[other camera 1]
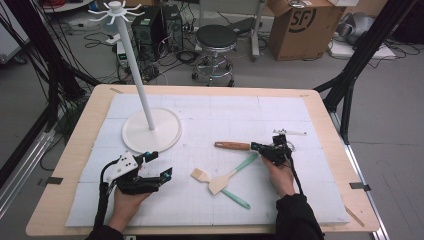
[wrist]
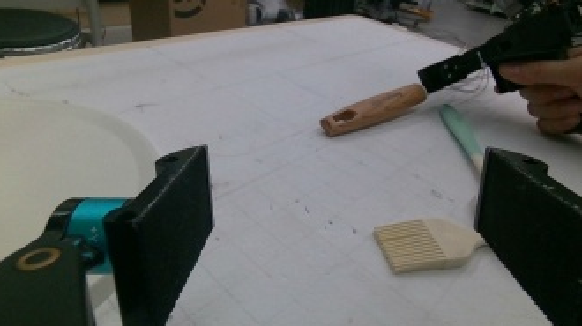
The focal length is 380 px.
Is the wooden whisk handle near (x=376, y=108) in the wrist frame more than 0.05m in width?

no

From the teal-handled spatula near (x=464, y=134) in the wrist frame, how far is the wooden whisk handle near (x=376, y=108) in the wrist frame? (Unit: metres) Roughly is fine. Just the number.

0.08

